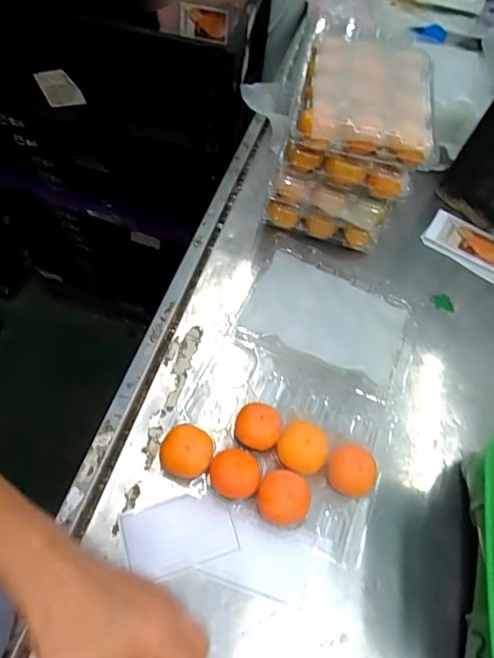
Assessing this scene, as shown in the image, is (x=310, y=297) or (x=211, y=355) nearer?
(x=211, y=355)

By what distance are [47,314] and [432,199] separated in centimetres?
121.5

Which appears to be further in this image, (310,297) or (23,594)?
(310,297)

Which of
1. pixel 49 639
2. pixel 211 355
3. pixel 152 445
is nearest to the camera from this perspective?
pixel 49 639

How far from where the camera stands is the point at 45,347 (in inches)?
56.86

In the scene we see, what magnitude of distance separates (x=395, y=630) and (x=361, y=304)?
1.180ft

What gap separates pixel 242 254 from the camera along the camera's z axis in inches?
23.82

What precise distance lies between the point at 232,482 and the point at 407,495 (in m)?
0.189

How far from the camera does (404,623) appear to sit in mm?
413

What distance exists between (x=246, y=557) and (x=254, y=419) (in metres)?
0.130

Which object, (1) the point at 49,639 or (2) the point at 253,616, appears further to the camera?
(2) the point at 253,616

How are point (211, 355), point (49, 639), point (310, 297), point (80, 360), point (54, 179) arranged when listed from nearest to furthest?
point (49, 639), point (211, 355), point (310, 297), point (54, 179), point (80, 360)

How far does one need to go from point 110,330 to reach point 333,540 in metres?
1.192

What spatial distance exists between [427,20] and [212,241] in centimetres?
78.8

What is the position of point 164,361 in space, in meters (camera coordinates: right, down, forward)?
(-0.097, 0.038, 0.511)

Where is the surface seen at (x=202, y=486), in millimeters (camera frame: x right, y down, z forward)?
(-46, 161, 448)

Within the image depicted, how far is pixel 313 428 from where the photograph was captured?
0.455 m

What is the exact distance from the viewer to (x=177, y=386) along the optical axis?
0.503m

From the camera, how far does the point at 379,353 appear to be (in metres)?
0.534

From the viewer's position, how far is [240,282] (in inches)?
22.84

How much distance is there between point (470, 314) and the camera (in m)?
0.760

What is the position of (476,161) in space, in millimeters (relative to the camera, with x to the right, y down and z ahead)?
(343, -250, 652)

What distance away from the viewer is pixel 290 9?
2.981 feet
